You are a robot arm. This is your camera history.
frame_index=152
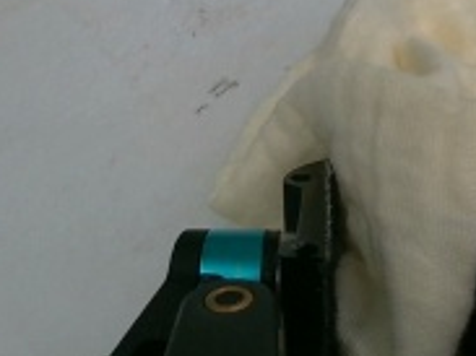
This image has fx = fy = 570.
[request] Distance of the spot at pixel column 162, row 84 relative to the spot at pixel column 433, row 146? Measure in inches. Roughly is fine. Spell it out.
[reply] five inches
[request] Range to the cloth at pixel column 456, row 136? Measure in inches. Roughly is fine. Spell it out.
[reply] three inches
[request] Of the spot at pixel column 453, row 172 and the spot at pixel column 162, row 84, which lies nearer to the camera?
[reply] the spot at pixel column 453, row 172
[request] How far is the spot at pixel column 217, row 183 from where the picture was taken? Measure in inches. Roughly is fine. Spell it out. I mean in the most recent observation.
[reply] six inches
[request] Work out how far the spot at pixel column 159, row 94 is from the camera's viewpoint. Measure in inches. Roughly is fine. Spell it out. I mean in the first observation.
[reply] seven inches
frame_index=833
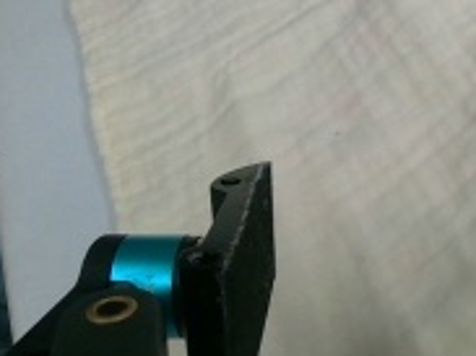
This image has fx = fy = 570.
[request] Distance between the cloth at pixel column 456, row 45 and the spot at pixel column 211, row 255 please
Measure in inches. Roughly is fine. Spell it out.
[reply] five inches
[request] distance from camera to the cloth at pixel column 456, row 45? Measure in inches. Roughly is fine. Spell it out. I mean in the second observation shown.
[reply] seven inches
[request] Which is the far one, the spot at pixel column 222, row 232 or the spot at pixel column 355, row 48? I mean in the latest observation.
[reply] the spot at pixel column 355, row 48
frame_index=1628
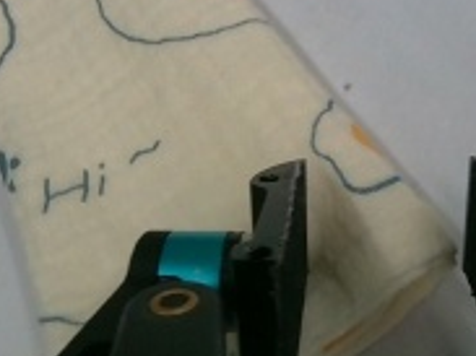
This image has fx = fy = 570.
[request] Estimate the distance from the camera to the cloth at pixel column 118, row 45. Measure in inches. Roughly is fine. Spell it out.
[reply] six inches
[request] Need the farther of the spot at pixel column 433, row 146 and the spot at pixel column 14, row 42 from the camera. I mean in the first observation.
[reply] the spot at pixel column 14, row 42
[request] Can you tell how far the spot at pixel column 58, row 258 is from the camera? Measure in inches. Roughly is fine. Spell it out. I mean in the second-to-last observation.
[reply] seven inches
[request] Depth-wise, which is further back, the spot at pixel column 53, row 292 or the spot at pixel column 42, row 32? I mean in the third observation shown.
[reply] the spot at pixel column 42, row 32
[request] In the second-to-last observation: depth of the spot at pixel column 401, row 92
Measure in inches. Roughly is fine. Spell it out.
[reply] seven inches
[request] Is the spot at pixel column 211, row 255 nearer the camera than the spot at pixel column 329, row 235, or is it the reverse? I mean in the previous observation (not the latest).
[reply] the spot at pixel column 211, row 255
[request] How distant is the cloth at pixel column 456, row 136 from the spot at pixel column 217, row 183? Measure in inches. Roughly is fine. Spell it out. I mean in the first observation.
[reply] three inches
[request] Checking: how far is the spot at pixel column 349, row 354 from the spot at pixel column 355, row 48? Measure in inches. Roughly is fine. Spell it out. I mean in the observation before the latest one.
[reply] four inches
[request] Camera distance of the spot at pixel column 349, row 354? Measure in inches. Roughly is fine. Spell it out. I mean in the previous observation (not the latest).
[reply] five inches
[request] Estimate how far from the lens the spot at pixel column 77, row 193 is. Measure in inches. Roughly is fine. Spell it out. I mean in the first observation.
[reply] seven inches
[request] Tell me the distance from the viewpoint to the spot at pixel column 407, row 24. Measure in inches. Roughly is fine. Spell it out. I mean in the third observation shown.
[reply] five inches
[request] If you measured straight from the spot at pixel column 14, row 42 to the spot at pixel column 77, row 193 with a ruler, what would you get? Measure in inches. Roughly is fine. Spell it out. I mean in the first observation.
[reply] three inches
